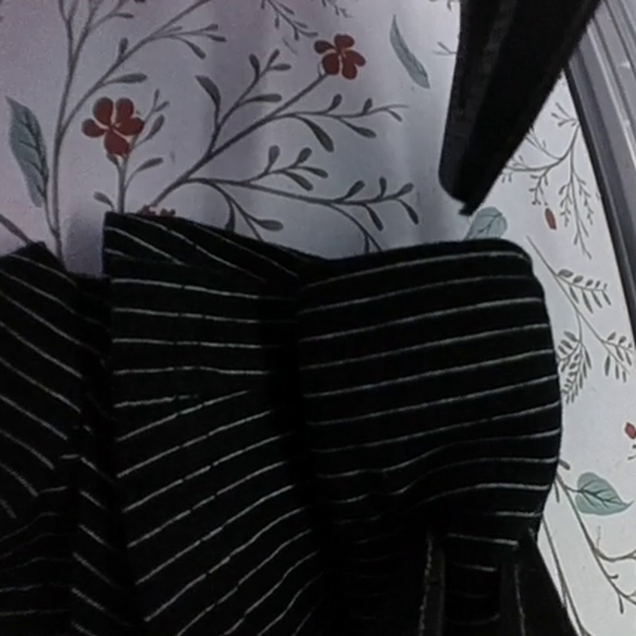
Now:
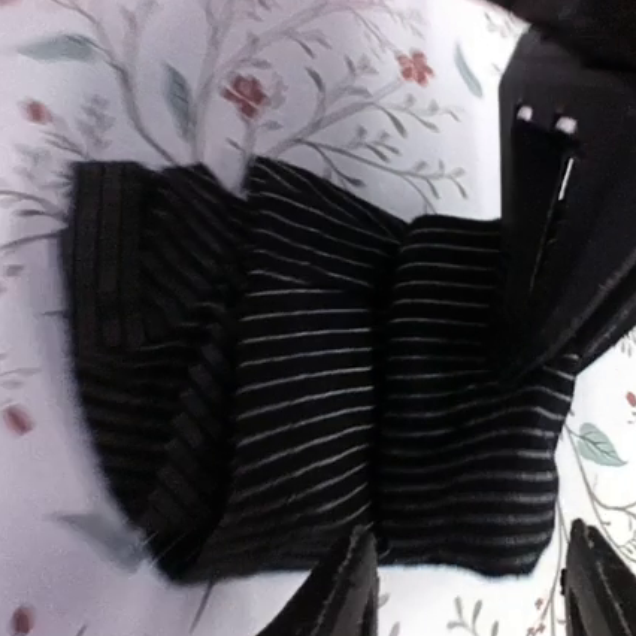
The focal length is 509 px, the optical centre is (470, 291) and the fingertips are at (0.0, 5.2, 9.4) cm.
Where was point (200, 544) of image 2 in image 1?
out of view
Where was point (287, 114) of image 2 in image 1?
[173, 144]
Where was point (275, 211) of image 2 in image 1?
[137, 304]
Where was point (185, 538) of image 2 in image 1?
out of view
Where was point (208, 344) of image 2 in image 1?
[85, 518]
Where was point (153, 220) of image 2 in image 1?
out of view
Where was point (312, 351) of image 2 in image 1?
[222, 488]
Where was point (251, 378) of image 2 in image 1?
[148, 560]
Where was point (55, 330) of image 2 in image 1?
out of view
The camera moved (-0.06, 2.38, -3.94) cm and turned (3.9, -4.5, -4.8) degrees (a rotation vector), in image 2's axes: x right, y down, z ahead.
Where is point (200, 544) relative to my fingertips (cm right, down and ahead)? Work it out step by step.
Same point in image 1: out of view, so can't triangulate
Estimated depth ≈ 9.6 cm
Right of the camera ≈ -6.2 cm
Down from the camera ≈ 5.8 cm
Offset = (right, down, depth) − fingertips = (-6.2, 5.8, 9.6) − (0.0, 5.2, 9.4) = (-6.2, 0.6, 0.2) cm
Between the fingers? no
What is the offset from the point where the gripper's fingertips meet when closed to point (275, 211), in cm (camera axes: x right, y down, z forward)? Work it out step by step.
Same point in image 1: (137, 304)
Lens distortion: significant, but it mostly cancels in the depth
Without the rotation = (137, 304) rotated by (-3.9, 4.5, 4.8) degrees = (189, 312)
Shift in y = 312 − 211 = 101 px
Pixels from centre = 312 − 291 = 21 px
Depth = (focal length × move down − pixels from centre × move ahead) / shift = (509 × 2.38 − 21 × (-3.94)) / 101 = (1211.42 − (-82.74)) / 101 = 1294.16 / 101 = 12.8 cm
Right of the camera ≈ -5.2 cm
Down from the camera ≈ -2.1 cm
Offset = (right, down, depth) − fingertips = (-5.2, -2.1, 12.8) − (0.0, 5.2, 9.4) = (-5.2, -7.3, 3.4) cm
Between the fingers? no
